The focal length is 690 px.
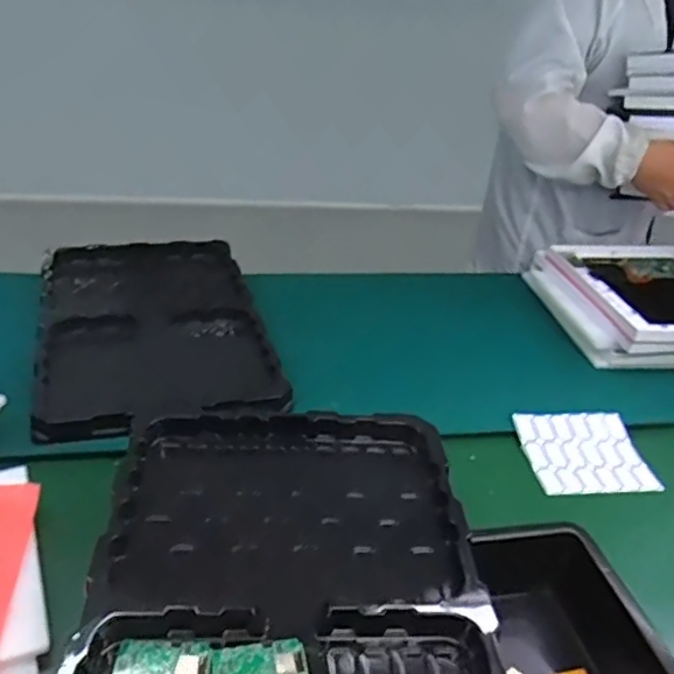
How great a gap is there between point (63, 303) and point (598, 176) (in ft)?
2.669

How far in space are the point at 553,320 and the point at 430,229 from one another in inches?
45.60

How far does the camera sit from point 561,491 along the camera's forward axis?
2.562 feet

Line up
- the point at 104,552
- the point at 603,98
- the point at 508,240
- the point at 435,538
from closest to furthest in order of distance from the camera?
the point at 104,552
the point at 435,538
the point at 603,98
the point at 508,240

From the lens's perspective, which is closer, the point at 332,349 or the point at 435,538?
the point at 435,538

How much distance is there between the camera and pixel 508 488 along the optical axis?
78.1 cm

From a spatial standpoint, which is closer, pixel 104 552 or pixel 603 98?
pixel 104 552

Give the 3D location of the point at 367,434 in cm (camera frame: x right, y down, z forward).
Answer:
(3.1, 9.9, 69.5)

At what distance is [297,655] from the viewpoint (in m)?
0.489

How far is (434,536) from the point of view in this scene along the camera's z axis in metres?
0.596

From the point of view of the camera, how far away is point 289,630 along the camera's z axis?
0.507 m

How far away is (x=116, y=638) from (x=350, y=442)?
288 millimetres

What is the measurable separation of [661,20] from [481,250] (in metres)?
0.498

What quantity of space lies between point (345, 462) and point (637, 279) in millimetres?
644

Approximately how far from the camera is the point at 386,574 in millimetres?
558

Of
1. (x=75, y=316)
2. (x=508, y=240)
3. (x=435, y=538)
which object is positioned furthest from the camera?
(x=508, y=240)

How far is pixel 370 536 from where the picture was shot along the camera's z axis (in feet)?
1.945

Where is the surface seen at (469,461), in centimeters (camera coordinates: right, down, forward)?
(15.6, 14.6, 80.8)

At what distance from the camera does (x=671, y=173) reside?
1.007 m

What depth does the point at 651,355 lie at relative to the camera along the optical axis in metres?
0.957

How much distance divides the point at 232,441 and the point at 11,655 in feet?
0.841

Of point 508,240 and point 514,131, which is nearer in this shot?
point 514,131

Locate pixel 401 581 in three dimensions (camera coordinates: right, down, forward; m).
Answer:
(0.052, 0.198, 0.555)
